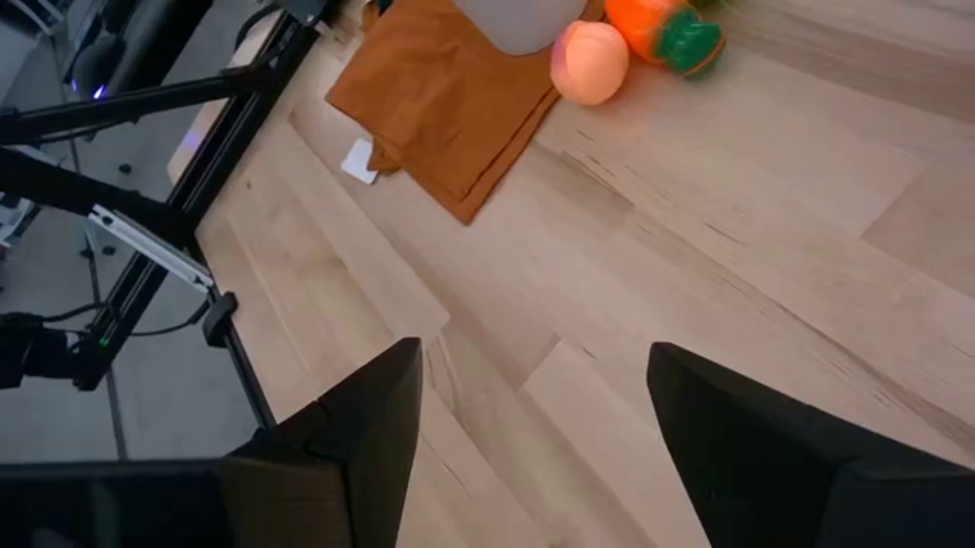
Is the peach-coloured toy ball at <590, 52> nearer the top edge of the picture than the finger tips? yes
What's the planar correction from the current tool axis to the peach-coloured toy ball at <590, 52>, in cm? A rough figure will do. right by 6 cm; up by 8 cm
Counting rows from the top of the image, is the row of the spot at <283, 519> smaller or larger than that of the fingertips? larger
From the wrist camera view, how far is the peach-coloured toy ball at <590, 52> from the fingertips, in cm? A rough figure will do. approximately 26 cm
